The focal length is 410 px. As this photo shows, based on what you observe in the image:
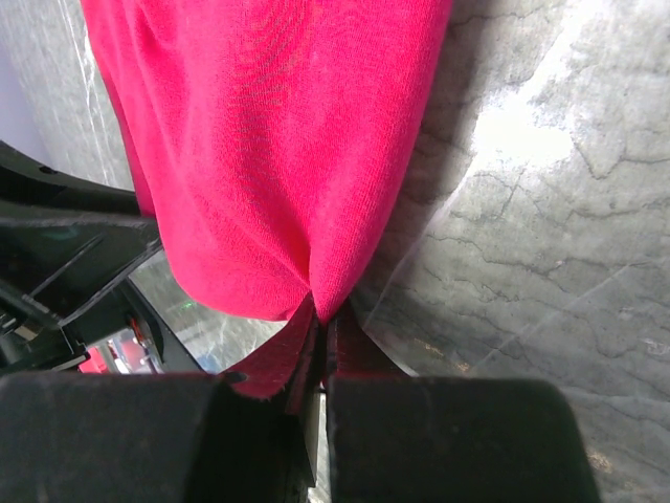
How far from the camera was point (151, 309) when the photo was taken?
1.484 ft

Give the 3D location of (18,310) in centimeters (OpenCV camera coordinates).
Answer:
(-17.0, 3.2, 21.2)

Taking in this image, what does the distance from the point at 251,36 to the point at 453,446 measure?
0.110 meters

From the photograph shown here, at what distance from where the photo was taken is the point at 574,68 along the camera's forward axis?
69 mm

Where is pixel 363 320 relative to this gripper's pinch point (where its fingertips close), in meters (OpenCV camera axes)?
(0.013, 0.007, -0.003)

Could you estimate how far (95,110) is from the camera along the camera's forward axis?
305 millimetres

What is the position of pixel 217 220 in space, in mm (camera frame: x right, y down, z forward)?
(-46, -10, 149)

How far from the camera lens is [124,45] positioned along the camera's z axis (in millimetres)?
183

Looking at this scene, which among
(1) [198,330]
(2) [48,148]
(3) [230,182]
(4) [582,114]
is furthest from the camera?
(2) [48,148]

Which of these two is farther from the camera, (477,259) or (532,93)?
(477,259)

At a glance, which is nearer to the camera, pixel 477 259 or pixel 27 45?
pixel 477 259

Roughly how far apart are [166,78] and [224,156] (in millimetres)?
57

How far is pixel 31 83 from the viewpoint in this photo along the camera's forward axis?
46.9 centimetres

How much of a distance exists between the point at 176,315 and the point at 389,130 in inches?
13.34

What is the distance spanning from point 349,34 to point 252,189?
5.5cm

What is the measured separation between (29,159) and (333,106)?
223 millimetres

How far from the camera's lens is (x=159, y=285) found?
0.376m

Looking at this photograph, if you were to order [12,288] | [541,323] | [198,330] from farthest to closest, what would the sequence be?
1. [198,330]
2. [12,288]
3. [541,323]

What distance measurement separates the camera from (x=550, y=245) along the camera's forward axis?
8.5cm

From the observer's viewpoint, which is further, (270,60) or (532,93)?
(270,60)

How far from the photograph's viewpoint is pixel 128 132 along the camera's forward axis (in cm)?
21.3

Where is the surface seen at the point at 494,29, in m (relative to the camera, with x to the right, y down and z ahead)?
(0.028, -0.041, 0.076)

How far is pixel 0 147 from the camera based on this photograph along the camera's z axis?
231 mm

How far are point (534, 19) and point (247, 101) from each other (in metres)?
0.076

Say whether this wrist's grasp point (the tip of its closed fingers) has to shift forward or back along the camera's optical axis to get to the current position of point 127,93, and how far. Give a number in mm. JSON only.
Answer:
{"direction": "forward", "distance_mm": 49}

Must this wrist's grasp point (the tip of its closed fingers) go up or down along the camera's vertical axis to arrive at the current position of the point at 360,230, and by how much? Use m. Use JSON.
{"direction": "up", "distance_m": 0.023}

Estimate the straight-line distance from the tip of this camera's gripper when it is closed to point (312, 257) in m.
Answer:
0.031
